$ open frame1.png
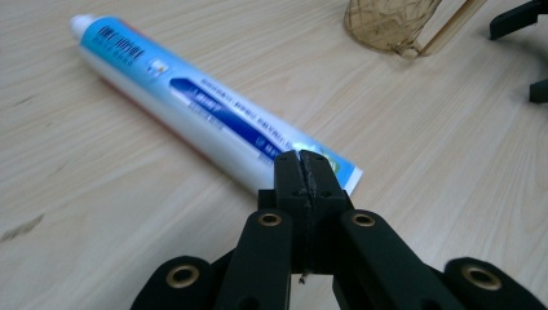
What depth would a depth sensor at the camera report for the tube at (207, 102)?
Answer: ~156mm
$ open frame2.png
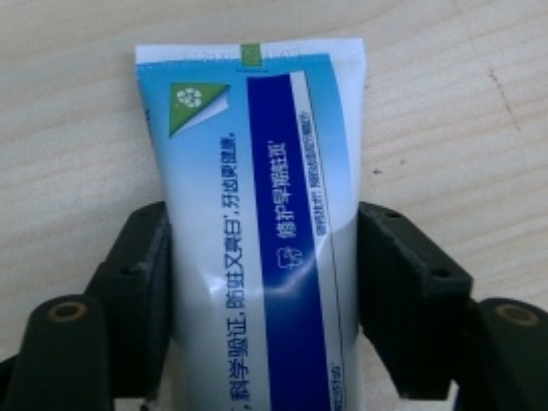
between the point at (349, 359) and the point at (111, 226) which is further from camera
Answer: The point at (111, 226)
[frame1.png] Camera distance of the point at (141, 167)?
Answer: ~160mm
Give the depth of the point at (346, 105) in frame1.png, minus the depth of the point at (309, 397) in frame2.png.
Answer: 133mm
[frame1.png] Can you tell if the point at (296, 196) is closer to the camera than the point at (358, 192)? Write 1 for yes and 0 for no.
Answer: 1
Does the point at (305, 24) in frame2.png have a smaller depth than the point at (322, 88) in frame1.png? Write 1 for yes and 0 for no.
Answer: 1
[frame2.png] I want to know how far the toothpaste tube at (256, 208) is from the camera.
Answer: ~85mm
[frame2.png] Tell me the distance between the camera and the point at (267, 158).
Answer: ~87mm
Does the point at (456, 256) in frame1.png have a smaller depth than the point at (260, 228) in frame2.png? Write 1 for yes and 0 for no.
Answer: 0
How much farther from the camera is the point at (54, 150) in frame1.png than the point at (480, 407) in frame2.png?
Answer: 92mm
